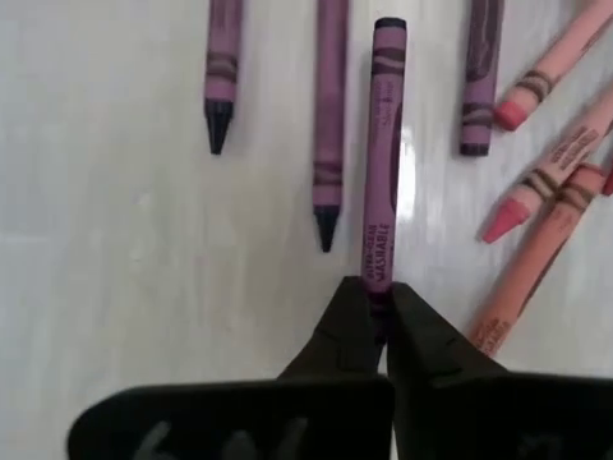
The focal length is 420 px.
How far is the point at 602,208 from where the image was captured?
114 mm

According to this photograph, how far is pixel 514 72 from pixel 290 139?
0.219 feet

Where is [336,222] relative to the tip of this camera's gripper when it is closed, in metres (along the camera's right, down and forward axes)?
(-0.010, -0.021, 0.005)

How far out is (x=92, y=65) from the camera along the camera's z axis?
4.48 inches

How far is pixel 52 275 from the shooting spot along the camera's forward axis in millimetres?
114

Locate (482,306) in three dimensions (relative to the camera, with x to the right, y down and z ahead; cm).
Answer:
(5.1, 2.2, 11.4)

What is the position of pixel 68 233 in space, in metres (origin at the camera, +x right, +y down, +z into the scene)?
(-0.063, 0.001, 0.114)

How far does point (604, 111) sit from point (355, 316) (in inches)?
3.72

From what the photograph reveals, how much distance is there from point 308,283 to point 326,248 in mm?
11

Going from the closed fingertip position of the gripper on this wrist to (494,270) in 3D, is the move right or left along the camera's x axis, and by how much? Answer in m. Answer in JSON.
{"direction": "right", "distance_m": 0.035}

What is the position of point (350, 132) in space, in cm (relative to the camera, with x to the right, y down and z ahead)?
(1.3, -2.7, 11.4)

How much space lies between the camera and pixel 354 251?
0.374 ft

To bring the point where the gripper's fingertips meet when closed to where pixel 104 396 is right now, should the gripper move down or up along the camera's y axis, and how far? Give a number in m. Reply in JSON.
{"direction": "down", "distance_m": 0.026}

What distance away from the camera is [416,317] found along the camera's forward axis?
0.258ft

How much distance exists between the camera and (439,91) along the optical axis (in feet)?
0.373

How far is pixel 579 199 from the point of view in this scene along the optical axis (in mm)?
110

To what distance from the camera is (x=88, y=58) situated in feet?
0.373

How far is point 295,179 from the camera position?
4.48 inches

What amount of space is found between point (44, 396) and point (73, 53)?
3.62 inches

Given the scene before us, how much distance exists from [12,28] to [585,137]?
158mm

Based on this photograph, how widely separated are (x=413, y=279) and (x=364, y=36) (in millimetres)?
69

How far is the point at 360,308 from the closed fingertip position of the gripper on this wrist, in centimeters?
2.6
